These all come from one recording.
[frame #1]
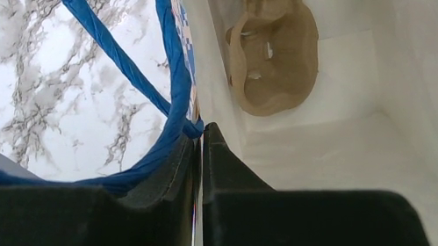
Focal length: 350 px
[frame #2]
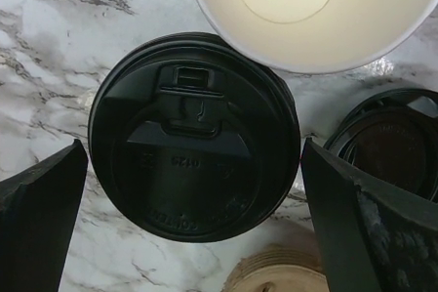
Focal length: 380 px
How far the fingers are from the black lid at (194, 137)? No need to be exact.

Around 7 mm

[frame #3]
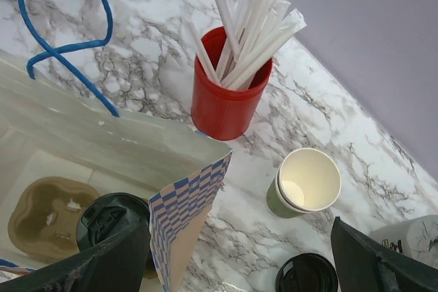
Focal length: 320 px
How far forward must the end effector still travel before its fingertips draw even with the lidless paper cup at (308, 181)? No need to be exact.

Around 211 mm

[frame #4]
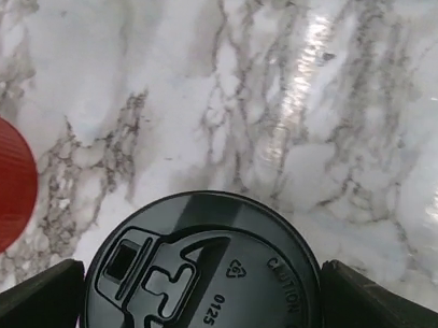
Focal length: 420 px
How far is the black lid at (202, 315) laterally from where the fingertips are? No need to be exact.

1 mm to the right

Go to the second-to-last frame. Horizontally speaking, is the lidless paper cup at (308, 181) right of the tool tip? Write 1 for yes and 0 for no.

1

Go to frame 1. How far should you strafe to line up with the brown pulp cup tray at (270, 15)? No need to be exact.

56 mm to the right

